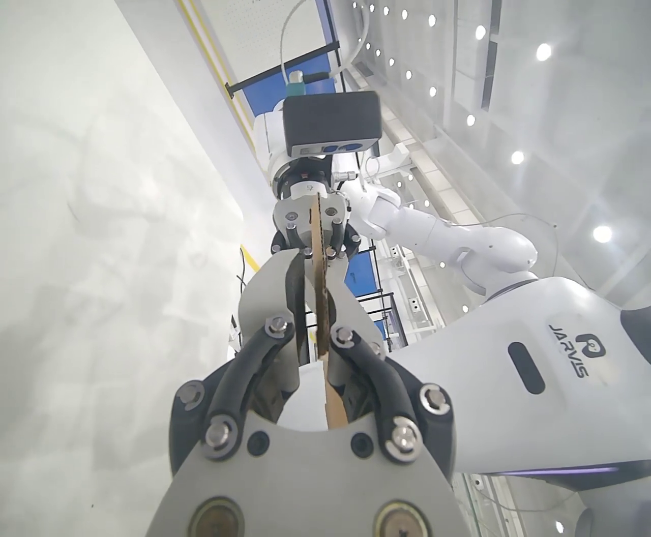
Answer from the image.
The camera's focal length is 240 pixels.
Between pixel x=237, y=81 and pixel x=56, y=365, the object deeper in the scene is pixel x=237, y=81.
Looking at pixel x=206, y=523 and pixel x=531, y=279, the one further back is pixel x=531, y=279.
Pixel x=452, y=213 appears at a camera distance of 186 inches.
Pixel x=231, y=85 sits 98 inches from the camera.
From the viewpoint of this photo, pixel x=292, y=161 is 10 inches away.
